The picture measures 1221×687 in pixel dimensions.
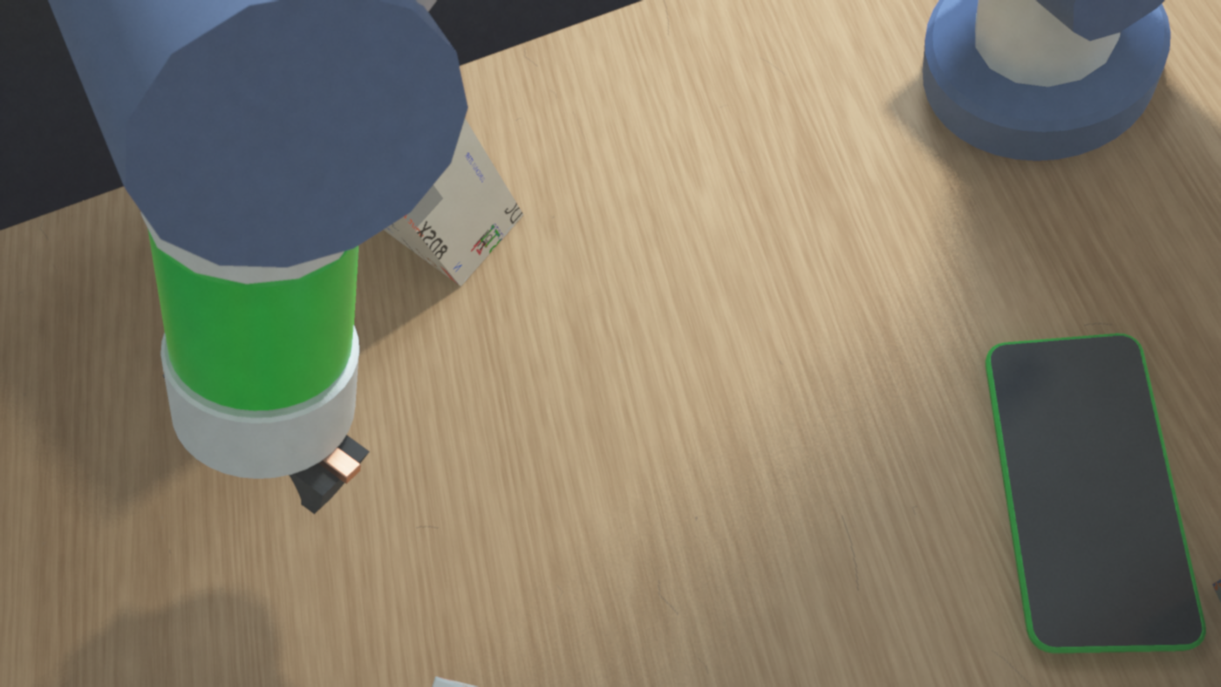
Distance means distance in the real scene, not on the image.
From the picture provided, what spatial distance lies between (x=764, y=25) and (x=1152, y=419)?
1.067 ft

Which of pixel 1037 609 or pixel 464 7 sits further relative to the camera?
pixel 464 7

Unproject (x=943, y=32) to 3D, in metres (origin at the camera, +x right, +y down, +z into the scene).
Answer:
(0.185, -0.173, 0.551)

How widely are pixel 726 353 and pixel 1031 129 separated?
197mm

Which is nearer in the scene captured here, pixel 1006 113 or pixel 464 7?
pixel 1006 113

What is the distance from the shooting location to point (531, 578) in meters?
0.518

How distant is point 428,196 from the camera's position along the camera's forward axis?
0.532 meters

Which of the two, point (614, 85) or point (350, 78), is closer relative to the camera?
point (350, 78)

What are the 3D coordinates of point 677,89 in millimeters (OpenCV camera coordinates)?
(42, -159, 621)

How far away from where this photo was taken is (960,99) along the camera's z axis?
0.534 m

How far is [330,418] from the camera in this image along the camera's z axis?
40.5 centimetres

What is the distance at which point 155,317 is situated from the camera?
0.646 metres

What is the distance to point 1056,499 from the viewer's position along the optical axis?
1.527ft

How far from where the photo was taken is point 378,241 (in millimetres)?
629

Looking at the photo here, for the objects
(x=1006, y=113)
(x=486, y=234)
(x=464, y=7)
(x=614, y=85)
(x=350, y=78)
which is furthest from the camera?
(x=464, y=7)

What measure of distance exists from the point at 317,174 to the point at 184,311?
0.318 feet

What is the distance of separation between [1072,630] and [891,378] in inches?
5.71

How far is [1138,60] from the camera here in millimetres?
516

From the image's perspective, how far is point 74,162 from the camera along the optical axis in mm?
870

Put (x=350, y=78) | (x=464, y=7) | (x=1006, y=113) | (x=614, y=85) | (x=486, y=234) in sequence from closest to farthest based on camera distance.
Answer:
(x=350, y=78)
(x=1006, y=113)
(x=486, y=234)
(x=614, y=85)
(x=464, y=7)

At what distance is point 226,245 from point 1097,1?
0.374 m

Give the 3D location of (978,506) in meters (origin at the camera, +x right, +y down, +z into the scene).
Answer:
(0.178, 0.079, 0.480)

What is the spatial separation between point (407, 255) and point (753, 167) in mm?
219
